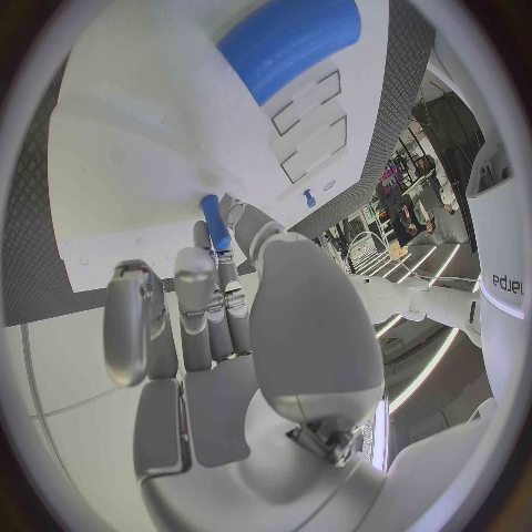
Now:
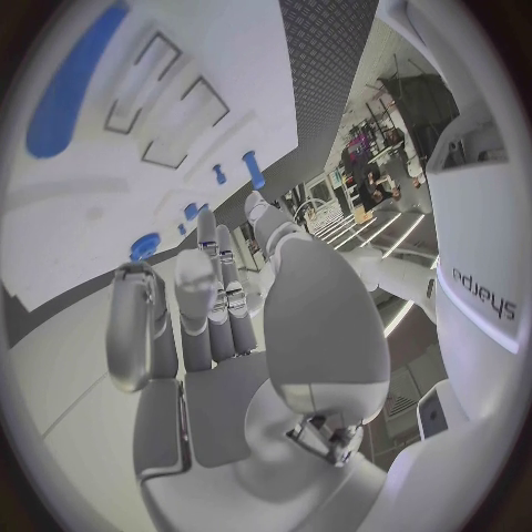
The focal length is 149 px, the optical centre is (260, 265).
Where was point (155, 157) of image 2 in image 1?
[288, 168]
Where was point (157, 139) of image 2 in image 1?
[298, 152]
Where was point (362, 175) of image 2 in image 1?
[396, 209]
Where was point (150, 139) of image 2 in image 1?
[294, 149]
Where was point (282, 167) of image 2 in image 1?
[340, 201]
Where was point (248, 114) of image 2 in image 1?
[343, 150]
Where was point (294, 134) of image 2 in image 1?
[360, 171]
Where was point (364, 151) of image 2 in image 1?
[397, 183]
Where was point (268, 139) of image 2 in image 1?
[345, 173]
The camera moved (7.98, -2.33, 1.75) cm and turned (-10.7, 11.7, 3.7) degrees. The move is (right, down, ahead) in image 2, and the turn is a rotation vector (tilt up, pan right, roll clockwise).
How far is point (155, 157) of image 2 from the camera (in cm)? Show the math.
In image 1: (288, 168)
Lens distortion: too large to triangulate
Depth: about 9.0 cm
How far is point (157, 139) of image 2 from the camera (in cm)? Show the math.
In image 1: (298, 152)
Lens distortion: too large to triangulate
Depth: about 7.8 cm
